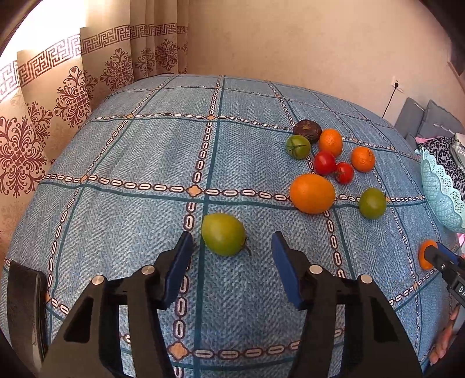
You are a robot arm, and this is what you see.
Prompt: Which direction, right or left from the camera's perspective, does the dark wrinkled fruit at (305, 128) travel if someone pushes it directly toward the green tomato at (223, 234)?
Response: Left.

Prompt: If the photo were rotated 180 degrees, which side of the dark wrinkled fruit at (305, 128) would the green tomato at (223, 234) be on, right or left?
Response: Right.

